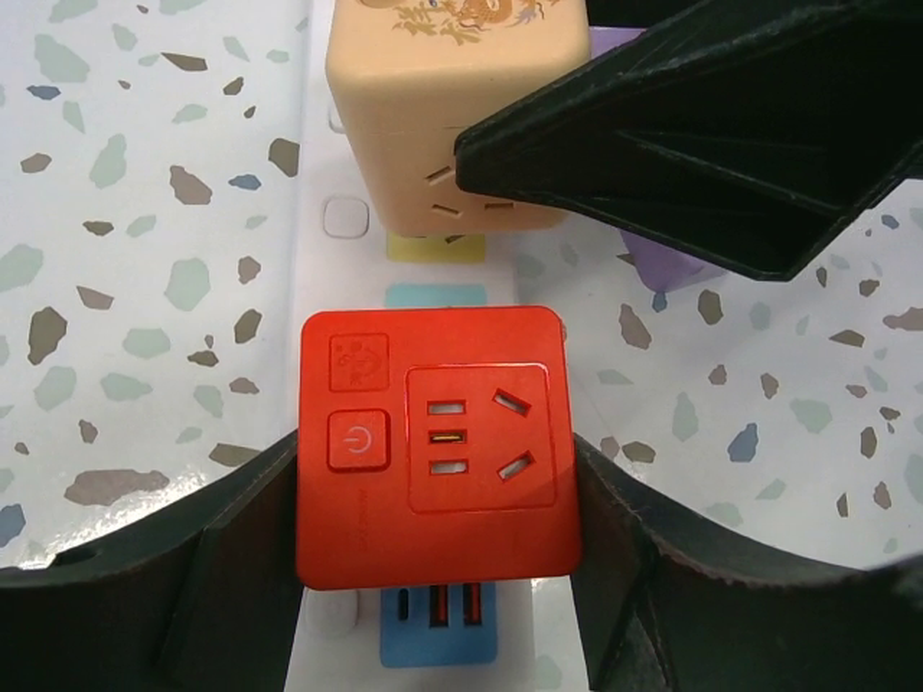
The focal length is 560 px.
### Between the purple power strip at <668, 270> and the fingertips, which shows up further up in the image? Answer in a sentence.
The purple power strip at <668, 270> is further up in the image.

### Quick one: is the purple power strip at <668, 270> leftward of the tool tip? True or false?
false

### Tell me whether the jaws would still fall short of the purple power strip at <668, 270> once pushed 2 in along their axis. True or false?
true

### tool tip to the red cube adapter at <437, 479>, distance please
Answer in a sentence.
The straight-line distance between the gripper tips and the red cube adapter at <437, 479> is 3 cm.

